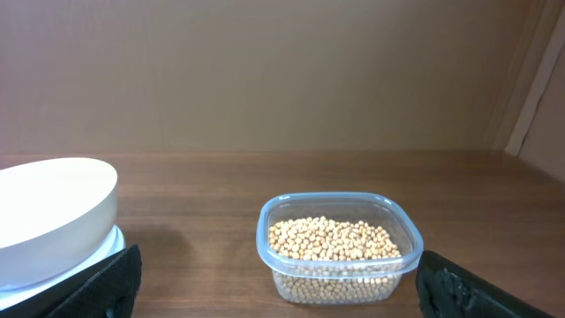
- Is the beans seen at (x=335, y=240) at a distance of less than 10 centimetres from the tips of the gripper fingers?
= no
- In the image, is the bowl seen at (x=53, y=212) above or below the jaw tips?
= above
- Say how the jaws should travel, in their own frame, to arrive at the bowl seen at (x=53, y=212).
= 28.2 centimetres left / 13.5 centimetres down / 21.8 centimetres forward
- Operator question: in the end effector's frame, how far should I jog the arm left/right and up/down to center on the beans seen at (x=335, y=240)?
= 5.8 centimetres right / 13.4 centimetres down
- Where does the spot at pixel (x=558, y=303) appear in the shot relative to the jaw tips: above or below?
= below
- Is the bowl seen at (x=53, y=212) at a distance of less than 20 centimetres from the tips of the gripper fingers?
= no
